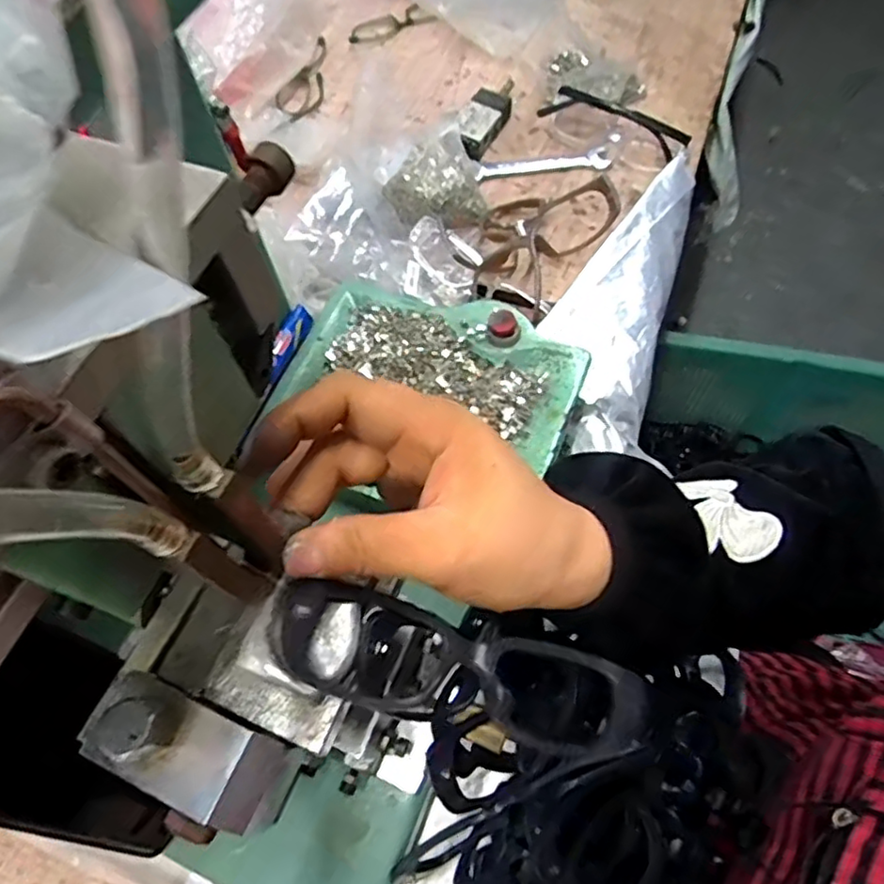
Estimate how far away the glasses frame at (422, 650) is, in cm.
24.1
